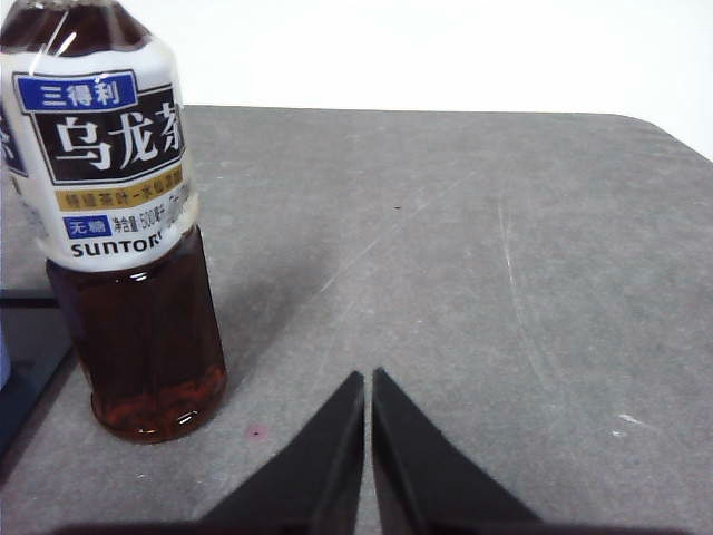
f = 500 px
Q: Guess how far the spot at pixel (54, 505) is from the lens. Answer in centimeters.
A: 21.3 cm
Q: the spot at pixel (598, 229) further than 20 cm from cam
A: Yes
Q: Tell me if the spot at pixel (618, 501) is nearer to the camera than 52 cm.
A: Yes
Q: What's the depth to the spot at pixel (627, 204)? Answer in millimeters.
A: 480 mm
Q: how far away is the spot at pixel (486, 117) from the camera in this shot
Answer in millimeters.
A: 692 mm
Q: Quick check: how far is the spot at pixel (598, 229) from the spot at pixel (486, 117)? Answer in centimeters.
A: 31.0 cm
